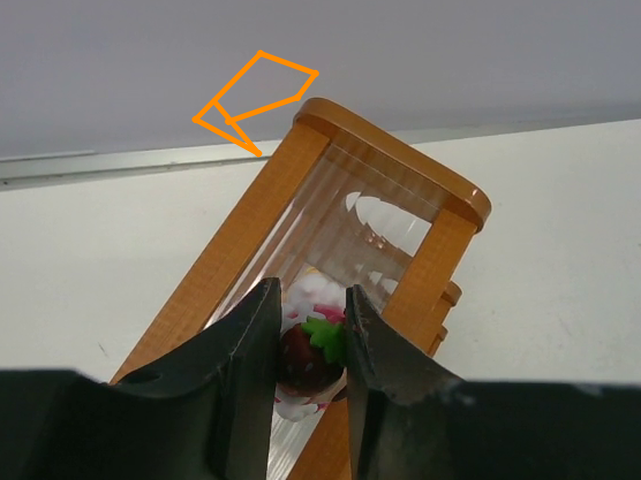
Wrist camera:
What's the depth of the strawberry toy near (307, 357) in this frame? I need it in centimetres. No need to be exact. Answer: 13
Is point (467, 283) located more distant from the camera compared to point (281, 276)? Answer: Yes
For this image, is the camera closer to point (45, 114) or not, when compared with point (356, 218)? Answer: No
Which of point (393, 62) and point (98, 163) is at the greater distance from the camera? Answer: point (98, 163)
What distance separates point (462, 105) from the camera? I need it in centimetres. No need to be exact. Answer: 55
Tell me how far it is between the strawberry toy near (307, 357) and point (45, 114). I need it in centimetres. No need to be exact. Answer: 46
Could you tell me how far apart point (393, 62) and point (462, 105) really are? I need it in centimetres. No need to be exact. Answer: 14
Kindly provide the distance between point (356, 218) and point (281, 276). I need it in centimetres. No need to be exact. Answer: 5
